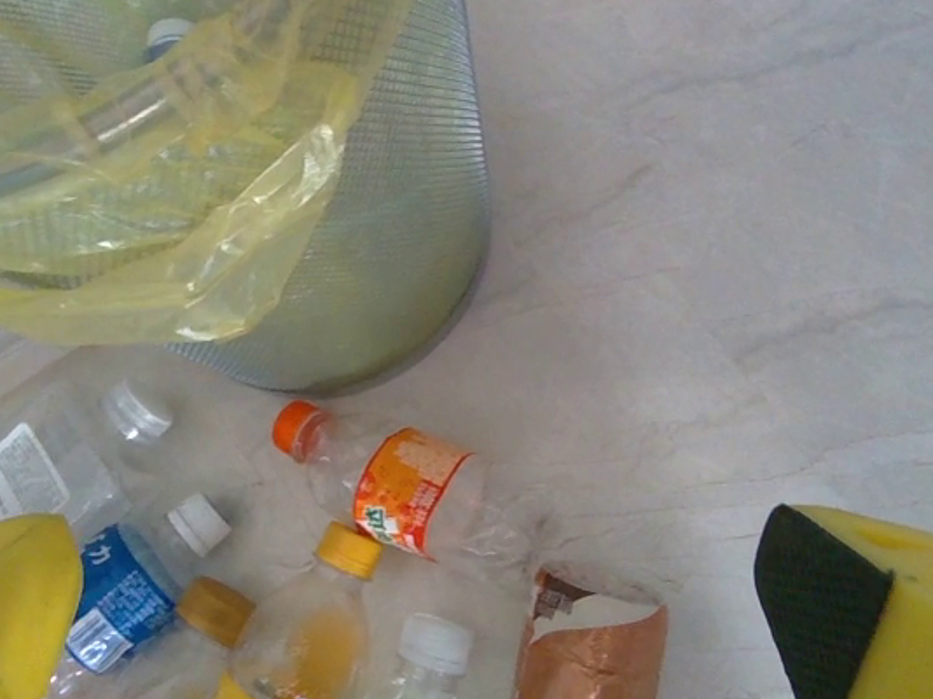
Query: The yellow cap at (350, 551): how far in front of the fingers, along the direction the hand points in metres?
Result: Approx. 0.17m.
Query: Compute the x-y correction (end-effector frame, no approach) needed to point the gripper at the yellow cap at (350, 551). [metres]
Result: You'd go 0.03m to the left and 0.19m down.
Query: What's the spacing between the jaw tips and the white printed cap at (137, 408) in metres?
Result: The gap is 0.33m.
